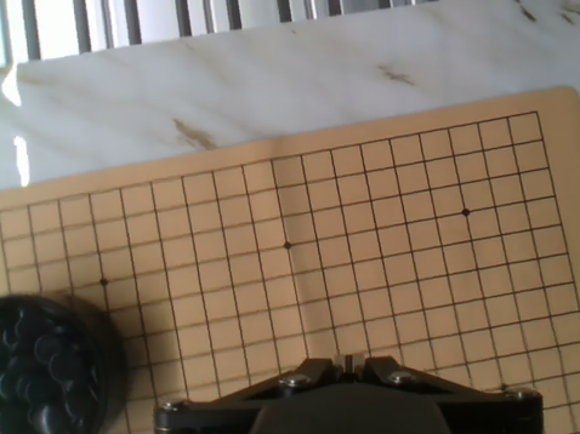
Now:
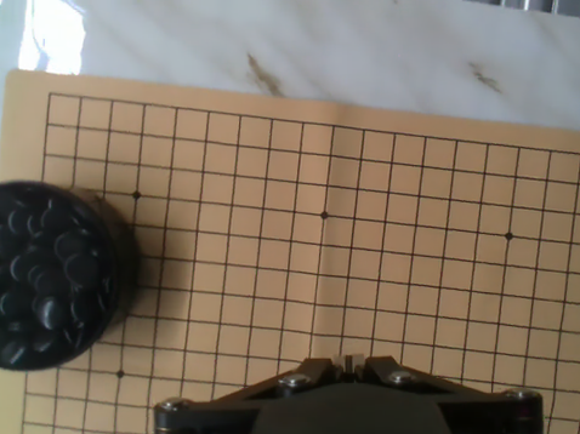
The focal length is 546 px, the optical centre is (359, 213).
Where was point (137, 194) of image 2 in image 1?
[104, 281]
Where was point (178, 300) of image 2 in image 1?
[172, 371]
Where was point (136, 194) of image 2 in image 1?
[103, 281]
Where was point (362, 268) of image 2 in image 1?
[338, 285]
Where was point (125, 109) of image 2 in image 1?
[72, 204]
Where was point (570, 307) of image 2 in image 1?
[545, 261]
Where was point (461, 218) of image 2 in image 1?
[416, 209]
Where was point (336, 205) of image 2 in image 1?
[296, 232]
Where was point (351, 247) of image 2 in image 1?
[322, 268]
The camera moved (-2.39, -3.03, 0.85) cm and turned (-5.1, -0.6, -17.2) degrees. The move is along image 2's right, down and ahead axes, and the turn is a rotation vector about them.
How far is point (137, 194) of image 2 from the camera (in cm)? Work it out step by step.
Same point in image 1: (104, 281)
Lens distortion: small
Without the rotation = (104, 281) rotated by (5.1, 0.6, 17.2) degrees = (110, 156)
Shift in y = 156 − 194 = -38 px
Pixels from centre = 156 − 213 = -57 px
Depth = (focal length × move down − pixels from centre × move ahead) ÷ shift = (546 × (-3.03) − (-57) × 0.85) ÷ (-38) = (-1654.38 − (-48.45)) ÷ (-38) = -1605.93 ÷ (-38) = 42.3 cm
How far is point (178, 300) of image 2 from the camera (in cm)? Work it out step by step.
Same point in image 1: (172, 371)
Lens distortion: small
Without the rotation = (172, 371) rotated by (5.1, 0.6, 17.2) degrees = (151, 260)
Shift in y = 260 − 300 = -40 px
Pixels from centre = 260 − 213 = 47 px
Depth = (focal length × move down − pixels from centre × move ahead) ÷ shift = (546 × (-3.03) − 47 × 0.85) ÷ (-40) = (-1654.38 − 39.95) ÷ (-40) = -1694.33 ÷ (-40) = 42.4 cm
